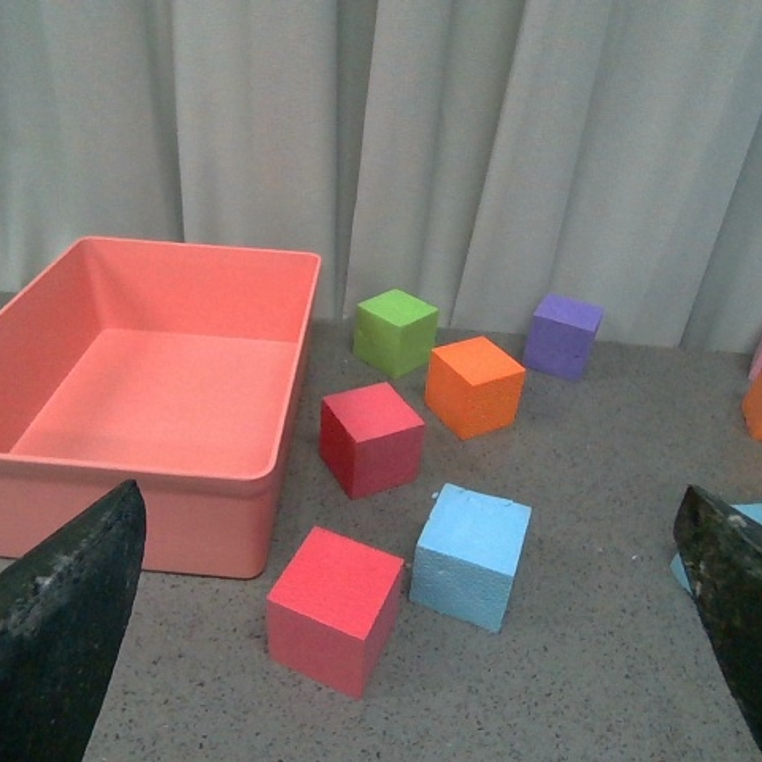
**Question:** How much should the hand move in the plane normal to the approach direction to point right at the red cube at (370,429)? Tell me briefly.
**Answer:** Move 0.8cm right and 19.3cm down.

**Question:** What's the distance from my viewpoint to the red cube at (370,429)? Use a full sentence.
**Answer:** The distance between the lens and the red cube at (370,429) is 46.9cm.

